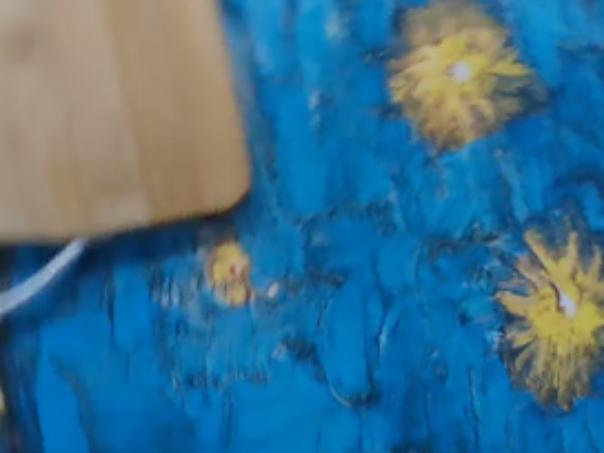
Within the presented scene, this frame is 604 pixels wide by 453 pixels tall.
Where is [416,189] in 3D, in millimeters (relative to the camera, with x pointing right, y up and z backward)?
(41, 13, -362)

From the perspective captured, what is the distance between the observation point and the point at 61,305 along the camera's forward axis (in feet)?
1.181

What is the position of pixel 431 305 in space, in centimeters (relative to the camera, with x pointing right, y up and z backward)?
(4.6, -2.8, -36.5)

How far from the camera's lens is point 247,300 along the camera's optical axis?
0.363 metres

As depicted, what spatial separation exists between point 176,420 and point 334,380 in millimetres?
59

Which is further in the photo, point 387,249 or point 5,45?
point 387,249

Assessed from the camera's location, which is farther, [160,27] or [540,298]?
[540,298]

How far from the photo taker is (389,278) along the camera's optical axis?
0.364 m

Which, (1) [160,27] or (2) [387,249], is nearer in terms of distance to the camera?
(1) [160,27]

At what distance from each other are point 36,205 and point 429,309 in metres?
0.145

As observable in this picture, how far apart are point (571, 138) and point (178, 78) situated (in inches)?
5.51

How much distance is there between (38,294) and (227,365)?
0.241 ft

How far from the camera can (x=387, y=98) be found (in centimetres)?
36.0

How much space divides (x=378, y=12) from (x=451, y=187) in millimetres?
67

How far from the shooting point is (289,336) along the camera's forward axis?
36.4cm

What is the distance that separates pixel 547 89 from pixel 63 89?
6.67 inches

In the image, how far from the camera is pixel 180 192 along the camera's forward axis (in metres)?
0.343

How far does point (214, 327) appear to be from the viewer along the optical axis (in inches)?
14.28

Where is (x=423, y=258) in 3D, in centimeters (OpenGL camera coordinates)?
(4.3, -1.2, -36.4)

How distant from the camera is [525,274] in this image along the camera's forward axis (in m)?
0.366

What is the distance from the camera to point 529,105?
362 millimetres
